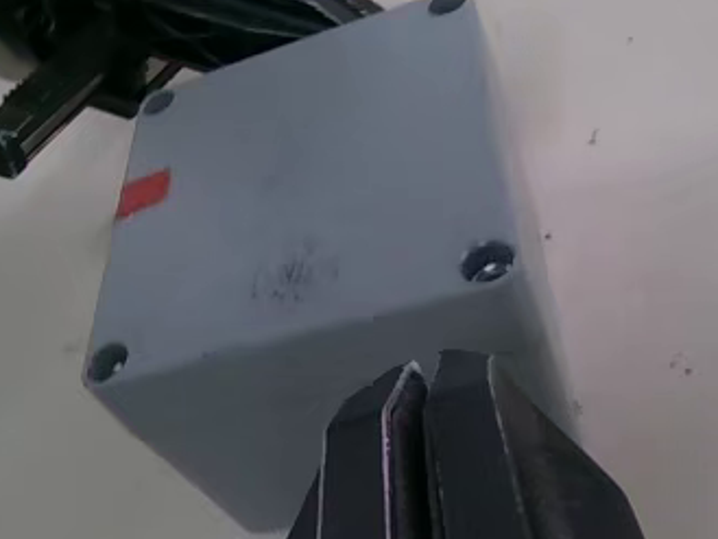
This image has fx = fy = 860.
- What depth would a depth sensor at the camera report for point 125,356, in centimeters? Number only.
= 12.6
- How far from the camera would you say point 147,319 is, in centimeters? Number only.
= 12.6
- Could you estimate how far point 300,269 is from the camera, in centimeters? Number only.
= 12.2
